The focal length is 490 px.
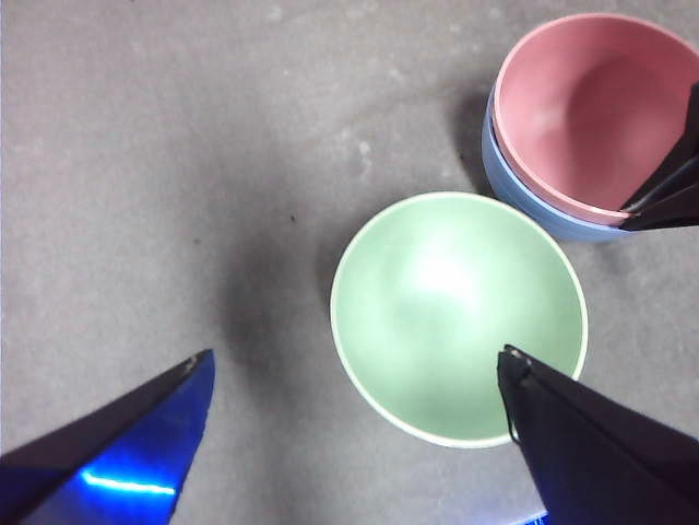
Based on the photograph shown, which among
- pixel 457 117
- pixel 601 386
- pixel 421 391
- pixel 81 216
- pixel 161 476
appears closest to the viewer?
pixel 161 476

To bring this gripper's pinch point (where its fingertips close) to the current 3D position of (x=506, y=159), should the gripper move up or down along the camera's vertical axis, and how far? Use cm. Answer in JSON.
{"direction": "up", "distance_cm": 9.3}

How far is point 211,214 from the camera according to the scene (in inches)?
15.49

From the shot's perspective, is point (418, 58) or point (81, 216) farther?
point (418, 58)

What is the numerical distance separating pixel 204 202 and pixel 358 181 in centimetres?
12.5

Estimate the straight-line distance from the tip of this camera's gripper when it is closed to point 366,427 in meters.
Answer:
0.23

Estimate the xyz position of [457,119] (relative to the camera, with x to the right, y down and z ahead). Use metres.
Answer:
(0.085, -0.124, 0.428)

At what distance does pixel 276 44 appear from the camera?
451mm

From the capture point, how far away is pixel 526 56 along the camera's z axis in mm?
347

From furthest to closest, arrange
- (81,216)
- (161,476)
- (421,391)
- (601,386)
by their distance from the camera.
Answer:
(81,216) → (601,386) → (421,391) → (161,476)

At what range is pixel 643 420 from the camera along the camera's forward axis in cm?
9.1

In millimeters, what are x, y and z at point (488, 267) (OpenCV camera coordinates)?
(93, 3, 351)

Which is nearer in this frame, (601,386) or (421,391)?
(421,391)

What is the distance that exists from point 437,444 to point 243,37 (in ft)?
1.25

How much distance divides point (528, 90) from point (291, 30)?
222mm

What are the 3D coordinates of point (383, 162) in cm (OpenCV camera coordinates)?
(2.2, -8.4, 41.3)

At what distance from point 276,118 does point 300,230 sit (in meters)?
0.11

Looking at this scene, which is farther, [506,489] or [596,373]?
[596,373]

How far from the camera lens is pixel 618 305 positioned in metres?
0.37

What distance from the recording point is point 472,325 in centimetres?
35.8

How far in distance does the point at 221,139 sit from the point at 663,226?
0.33 metres

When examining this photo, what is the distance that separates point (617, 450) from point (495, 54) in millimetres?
439

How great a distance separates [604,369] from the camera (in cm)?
35.8

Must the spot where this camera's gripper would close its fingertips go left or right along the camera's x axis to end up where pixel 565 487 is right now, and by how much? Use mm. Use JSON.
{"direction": "right", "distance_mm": 41}

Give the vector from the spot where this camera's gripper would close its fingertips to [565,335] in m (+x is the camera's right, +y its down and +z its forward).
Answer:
(0.126, 0.017, 0.170)

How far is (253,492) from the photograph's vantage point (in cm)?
32.9

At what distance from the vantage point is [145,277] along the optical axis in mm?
375
